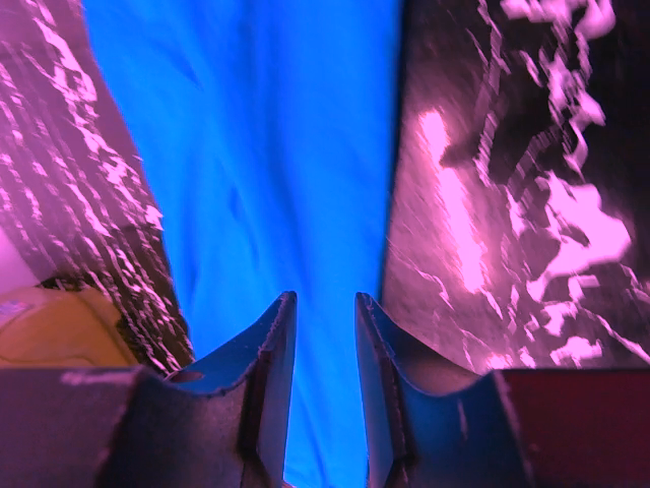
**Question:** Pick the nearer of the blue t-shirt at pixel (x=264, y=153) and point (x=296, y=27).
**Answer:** point (x=296, y=27)

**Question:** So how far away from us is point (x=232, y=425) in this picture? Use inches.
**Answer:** roughly 2.0 in

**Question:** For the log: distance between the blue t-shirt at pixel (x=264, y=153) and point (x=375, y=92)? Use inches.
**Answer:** roughly 2.7 in

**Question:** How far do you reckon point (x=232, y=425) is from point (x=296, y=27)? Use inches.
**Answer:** roughly 6.7 in

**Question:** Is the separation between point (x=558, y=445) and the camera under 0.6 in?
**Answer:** no

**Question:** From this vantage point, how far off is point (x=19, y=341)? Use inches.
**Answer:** roughly 18.4 in

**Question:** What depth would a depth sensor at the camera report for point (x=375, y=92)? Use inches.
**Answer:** roughly 6.6 in

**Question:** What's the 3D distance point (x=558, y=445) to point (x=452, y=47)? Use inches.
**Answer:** roughly 6.0 in

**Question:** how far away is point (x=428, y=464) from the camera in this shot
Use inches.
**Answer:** roughly 2.1 in

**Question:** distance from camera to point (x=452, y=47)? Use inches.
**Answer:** roughly 5.8 in

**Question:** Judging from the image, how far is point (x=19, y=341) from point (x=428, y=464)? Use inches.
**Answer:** roughly 22.3 in

